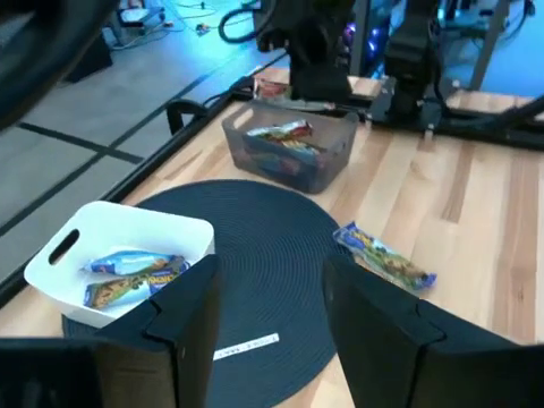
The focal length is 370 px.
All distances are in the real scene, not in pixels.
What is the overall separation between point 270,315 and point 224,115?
0.500 meters

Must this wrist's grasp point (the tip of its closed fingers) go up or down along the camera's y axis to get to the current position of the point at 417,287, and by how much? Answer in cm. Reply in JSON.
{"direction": "down", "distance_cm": 7.8}

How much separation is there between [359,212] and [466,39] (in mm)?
2638

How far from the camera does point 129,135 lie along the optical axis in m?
2.370

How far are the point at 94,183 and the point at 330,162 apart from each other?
5.916ft

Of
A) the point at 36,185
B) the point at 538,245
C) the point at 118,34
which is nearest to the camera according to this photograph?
the point at 538,245

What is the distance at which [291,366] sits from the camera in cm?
38.8

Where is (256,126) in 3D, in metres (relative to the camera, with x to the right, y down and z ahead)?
(-0.030, -0.143, 0.681)

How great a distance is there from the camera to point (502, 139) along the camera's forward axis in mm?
656

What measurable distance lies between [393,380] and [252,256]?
43.7 cm

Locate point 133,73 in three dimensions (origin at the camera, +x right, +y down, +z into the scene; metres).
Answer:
(-1.233, -1.161, 3.161)

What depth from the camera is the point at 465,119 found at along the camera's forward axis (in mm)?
701

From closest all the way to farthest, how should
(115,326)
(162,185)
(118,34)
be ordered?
(115,326) < (162,185) < (118,34)

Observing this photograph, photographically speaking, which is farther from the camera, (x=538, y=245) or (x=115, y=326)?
(x=538, y=245)

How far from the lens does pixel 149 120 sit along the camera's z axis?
2506 millimetres

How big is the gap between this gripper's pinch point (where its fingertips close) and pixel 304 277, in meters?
0.373

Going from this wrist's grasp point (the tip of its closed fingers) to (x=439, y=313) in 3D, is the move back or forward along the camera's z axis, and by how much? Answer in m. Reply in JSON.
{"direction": "back", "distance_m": 0.038}

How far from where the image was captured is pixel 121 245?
1.634 feet

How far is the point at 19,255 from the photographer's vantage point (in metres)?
1.614

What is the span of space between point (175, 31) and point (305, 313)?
4179mm

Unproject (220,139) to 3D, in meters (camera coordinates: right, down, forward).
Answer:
(-0.104, -0.127, 0.726)

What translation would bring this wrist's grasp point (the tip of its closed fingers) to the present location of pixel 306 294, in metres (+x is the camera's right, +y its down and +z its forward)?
(0.041, 0.090, 0.344)

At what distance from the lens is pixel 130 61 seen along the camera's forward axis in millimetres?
3370

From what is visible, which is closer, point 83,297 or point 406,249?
point 83,297

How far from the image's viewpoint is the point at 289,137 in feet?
2.164

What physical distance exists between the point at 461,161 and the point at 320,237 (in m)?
0.296

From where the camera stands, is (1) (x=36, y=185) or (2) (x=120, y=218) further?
(1) (x=36, y=185)
